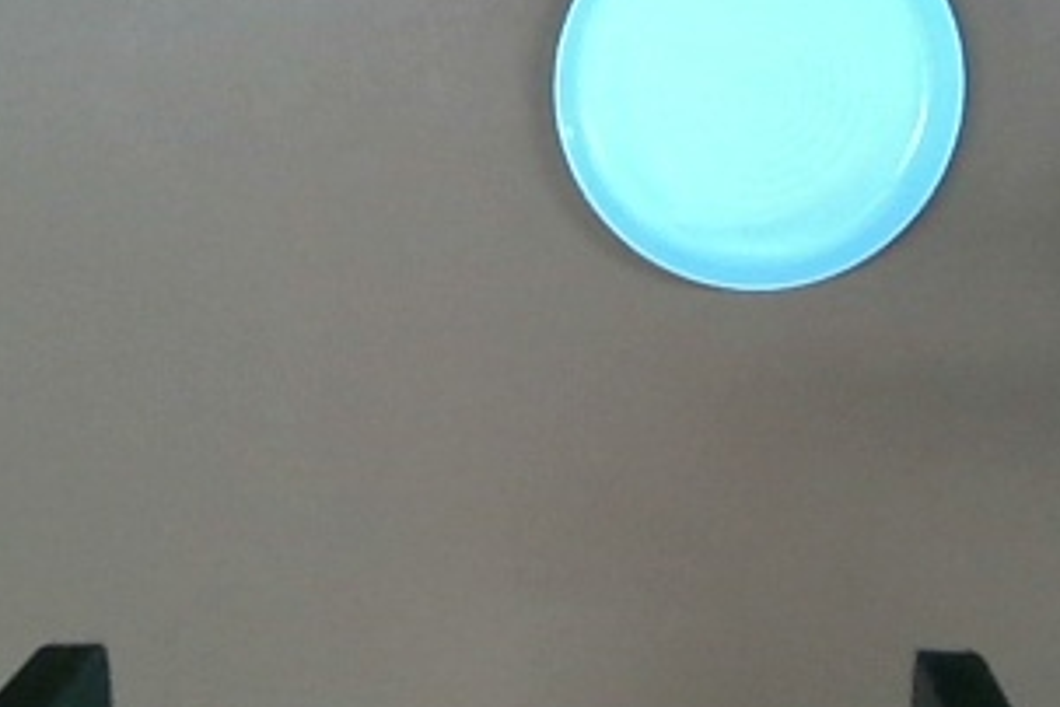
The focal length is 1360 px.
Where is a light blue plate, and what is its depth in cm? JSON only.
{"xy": [760, 68], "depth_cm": 63.0}
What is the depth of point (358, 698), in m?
0.680
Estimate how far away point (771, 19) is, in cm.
62.6
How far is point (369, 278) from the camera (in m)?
0.654
